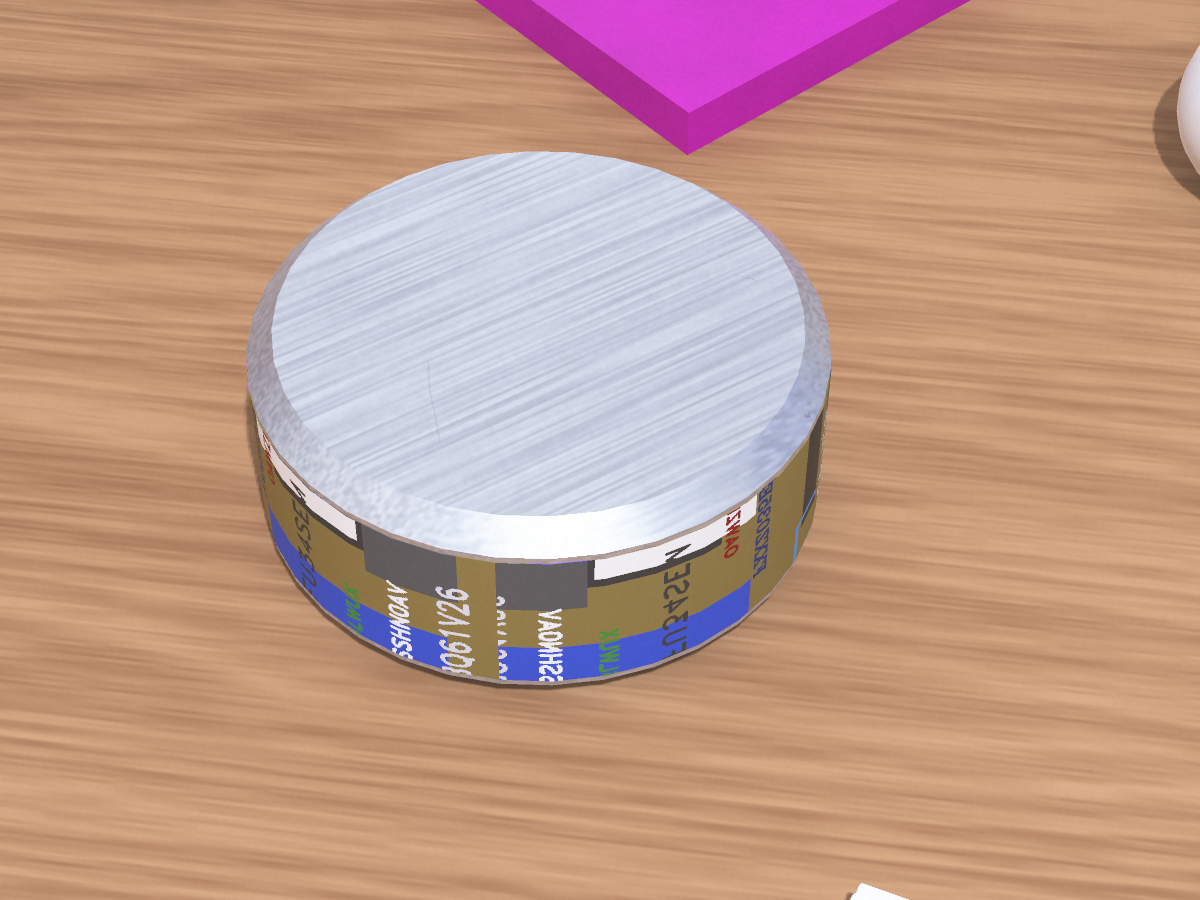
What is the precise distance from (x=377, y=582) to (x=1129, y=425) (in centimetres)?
12.7

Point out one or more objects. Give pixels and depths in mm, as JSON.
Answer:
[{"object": "can", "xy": [539, 416], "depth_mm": 335}]

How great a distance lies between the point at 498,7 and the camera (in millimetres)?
457

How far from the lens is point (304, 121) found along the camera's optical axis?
436 millimetres

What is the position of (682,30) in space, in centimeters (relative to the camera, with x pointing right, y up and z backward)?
(1.5, 7.6, -44.0)

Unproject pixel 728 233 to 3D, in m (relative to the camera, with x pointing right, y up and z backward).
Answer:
(0.019, 0.032, -0.362)

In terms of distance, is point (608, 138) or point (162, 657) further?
point (608, 138)

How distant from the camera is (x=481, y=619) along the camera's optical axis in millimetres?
332

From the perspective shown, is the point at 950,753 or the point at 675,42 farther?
the point at 675,42

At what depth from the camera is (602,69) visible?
0.439 m

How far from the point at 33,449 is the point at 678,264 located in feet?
0.349

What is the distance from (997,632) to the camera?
354 mm

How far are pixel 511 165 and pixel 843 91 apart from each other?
94 millimetres

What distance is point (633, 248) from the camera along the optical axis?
14.16 inches

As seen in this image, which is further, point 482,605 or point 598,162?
point 598,162

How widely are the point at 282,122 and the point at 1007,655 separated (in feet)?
0.556

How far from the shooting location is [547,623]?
1.088ft

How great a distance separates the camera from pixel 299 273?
0.356m
